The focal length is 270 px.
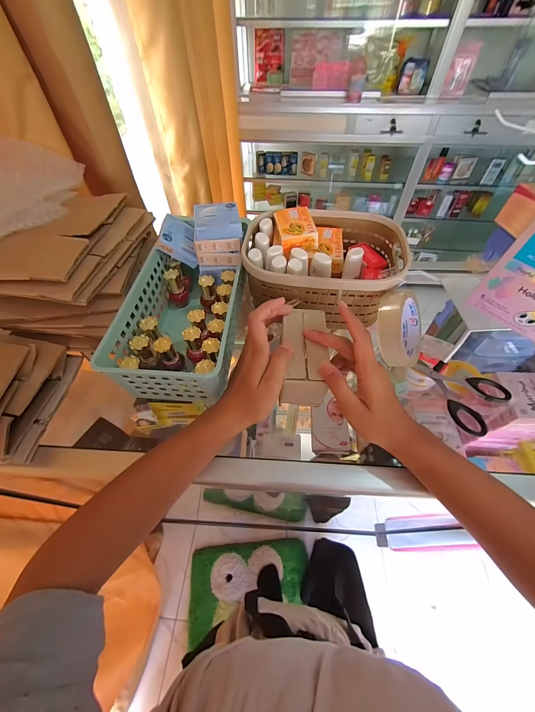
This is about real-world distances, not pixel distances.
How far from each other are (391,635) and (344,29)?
2574 mm

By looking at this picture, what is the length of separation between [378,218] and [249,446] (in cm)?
44.2

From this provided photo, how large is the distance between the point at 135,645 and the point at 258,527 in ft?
1.680

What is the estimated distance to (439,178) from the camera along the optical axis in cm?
144.1

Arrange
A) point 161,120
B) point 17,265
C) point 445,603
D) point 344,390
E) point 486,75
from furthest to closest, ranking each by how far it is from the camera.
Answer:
point 486,75, point 445,603, point 161,120, point 17,265, point 344,390

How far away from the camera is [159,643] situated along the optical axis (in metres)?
0.961

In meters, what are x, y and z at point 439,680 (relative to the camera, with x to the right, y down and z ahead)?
(0.565, 1.069, 0.887)

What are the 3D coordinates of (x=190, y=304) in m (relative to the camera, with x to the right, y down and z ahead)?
(-0.128, -0.086, 0.448)

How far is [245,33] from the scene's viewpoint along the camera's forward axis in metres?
1.302

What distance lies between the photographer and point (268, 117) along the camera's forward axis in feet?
4.528

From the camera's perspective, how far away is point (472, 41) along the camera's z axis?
1124 millimetres

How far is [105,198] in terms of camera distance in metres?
0.425

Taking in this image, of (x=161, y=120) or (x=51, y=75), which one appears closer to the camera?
(x=51, y=75)

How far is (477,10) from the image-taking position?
1.202 m

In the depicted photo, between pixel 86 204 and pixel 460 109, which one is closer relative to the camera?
pixel 86 204

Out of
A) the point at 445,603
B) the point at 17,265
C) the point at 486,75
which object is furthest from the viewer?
the point at 486,75

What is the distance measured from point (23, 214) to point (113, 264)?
0.152 meters

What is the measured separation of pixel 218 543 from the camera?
110.3 cm

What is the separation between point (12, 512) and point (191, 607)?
778mm

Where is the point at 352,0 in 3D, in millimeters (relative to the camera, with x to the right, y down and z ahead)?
(372, -1565, 1185)

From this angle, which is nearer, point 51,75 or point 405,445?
point 405,445

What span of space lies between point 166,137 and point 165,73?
0.136 m

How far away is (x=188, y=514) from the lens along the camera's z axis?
1156 mm
